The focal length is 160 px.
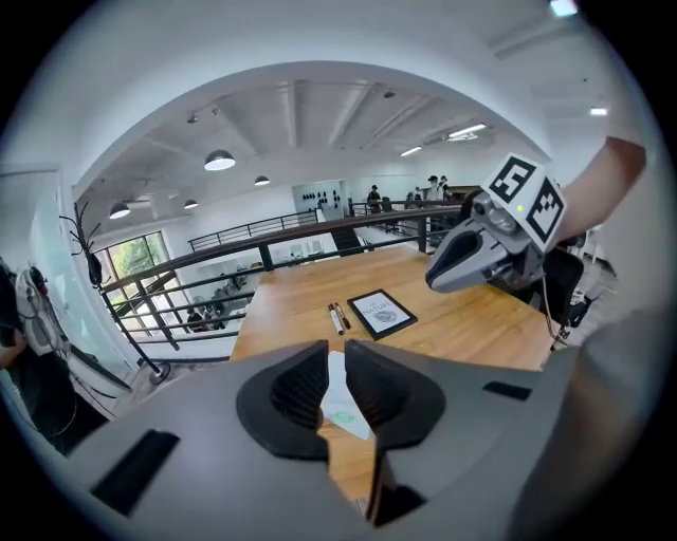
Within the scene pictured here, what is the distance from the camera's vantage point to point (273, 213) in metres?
6.180

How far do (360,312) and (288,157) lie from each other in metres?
6.653

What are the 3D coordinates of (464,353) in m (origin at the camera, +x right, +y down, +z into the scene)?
(0.322, 0.224, 0.311)

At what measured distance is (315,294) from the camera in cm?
67.1

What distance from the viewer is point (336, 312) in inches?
21.32

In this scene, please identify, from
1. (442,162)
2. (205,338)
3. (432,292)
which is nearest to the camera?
(432,292)

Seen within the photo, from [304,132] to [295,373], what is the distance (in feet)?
20.310

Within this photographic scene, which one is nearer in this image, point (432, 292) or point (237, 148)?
point (432, 292)

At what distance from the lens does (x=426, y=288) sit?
0.596 metres

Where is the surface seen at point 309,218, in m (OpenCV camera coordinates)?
(-1.243, -2.066, 6.703)

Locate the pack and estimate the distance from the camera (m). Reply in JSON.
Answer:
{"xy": [341, 397], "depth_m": 0.263}

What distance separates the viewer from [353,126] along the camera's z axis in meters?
4.130

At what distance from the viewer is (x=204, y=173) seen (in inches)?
173.46

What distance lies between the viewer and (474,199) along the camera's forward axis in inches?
6.39

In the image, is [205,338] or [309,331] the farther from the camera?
[205,338]

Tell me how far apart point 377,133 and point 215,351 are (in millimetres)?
6956

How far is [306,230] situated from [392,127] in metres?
5.722

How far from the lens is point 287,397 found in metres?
0.070
